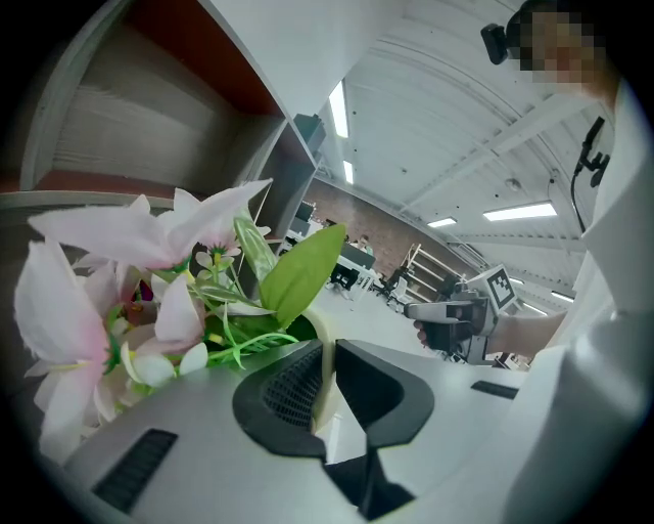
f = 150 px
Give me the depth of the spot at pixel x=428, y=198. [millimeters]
Somewhere near 3083 mm.

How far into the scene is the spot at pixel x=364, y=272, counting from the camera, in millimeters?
It's 2461 mm away.

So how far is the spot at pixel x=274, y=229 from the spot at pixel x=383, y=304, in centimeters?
It comes to 376.3 cm.

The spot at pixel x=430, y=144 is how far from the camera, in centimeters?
Roughly 167.6 cm from the viewpoint.

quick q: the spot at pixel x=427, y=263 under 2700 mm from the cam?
No

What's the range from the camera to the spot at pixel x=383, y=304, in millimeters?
It's roughly 3707 mm from the lens.

